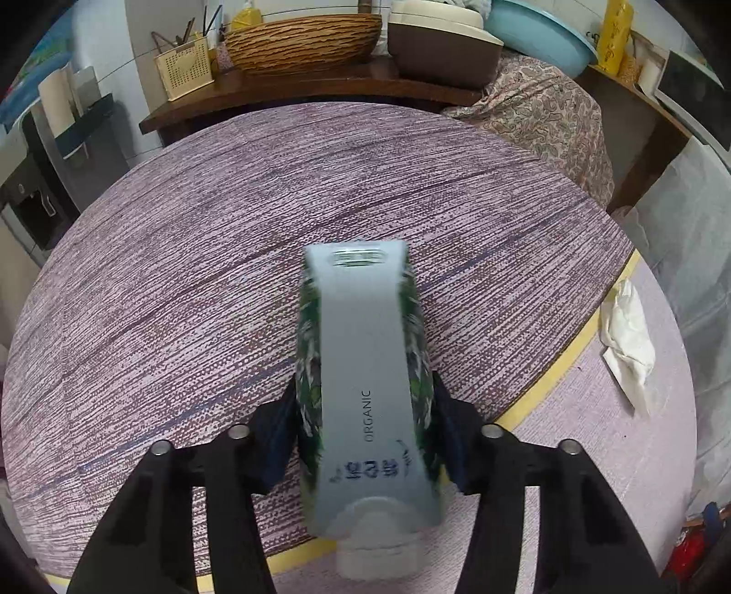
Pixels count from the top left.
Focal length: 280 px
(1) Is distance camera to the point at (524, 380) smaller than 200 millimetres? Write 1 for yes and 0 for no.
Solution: 1
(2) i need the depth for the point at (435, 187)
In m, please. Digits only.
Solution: 0.215
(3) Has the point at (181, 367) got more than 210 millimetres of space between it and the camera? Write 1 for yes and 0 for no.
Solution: 0
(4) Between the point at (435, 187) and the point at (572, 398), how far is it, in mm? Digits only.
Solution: 190
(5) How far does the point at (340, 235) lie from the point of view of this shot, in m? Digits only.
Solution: 0.182
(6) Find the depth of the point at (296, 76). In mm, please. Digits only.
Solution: 419
